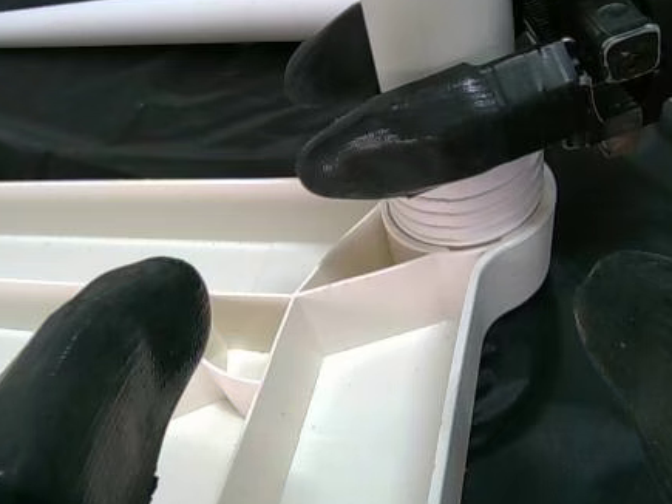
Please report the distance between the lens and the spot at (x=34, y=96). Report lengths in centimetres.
40.4 centimetres
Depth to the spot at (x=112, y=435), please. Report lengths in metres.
0.067 metres
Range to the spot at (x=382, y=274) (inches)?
7.3 inches
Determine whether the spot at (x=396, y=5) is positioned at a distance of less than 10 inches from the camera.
Yep
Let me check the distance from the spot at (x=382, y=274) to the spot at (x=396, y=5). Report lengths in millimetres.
75 millimetres
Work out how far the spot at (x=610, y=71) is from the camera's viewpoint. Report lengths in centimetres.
13.6 centimetres
